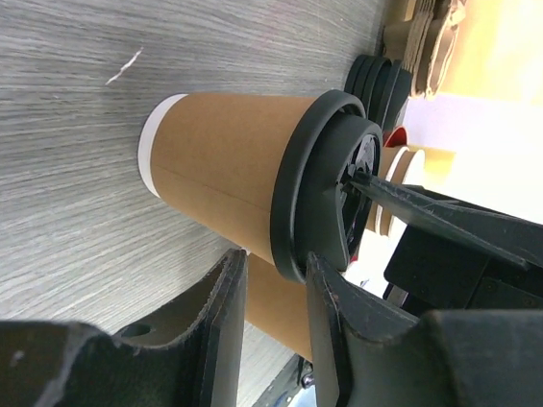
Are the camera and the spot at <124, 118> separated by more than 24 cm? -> nope
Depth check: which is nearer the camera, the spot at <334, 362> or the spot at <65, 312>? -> spot at <334, 362>
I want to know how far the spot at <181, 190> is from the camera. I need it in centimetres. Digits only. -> 17.7
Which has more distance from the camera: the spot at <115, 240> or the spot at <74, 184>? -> spot at <115, 240>
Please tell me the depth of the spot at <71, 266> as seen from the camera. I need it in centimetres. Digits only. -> 17.7
